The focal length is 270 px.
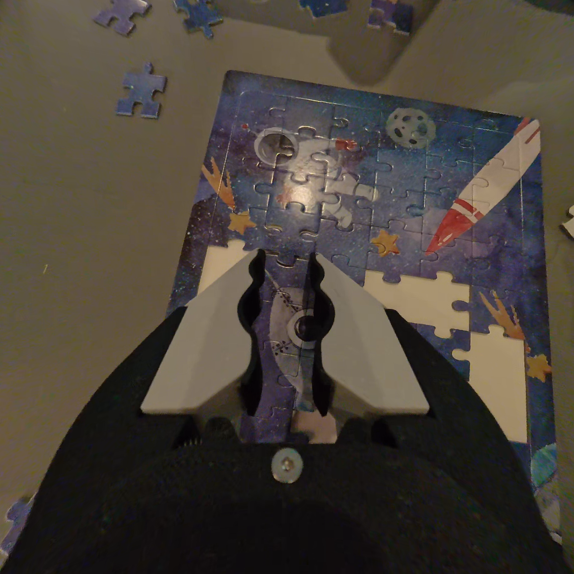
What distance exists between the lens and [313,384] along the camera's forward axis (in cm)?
13.3

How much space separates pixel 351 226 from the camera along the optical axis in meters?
0.160

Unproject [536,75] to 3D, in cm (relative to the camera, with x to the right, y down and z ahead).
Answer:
(17.7, -14.9, 18.3)

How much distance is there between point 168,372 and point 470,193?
19.2 centimetres

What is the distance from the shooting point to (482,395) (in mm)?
143

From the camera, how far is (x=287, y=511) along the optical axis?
0.045 meters

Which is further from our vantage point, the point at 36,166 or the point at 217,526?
the point at 36,166

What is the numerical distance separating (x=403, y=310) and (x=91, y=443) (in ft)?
0.471

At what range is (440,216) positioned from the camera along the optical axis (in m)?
0.162

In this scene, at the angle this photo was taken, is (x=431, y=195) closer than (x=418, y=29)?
Yes

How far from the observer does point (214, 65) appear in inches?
7.12

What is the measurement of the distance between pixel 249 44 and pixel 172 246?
15.3 centimetres

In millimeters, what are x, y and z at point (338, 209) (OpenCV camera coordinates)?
(32, -48, 161)

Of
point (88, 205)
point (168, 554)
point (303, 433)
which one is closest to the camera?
point (168, 554)

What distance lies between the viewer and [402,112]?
0.175 meters

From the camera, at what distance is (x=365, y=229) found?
159 millimetres

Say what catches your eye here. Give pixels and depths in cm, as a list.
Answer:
- grey spaceship [283, 316]: 14.9 cm
- space jigsaw puzzle board [404, 171]: 16.7 cm

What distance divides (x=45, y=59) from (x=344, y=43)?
0.201m
